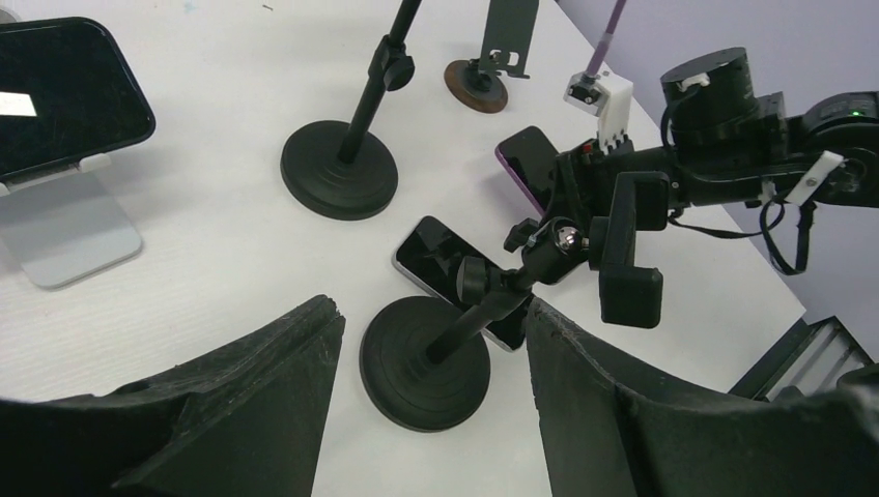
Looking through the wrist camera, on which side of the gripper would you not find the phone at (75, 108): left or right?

right

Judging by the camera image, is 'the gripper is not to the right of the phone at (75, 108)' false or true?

false

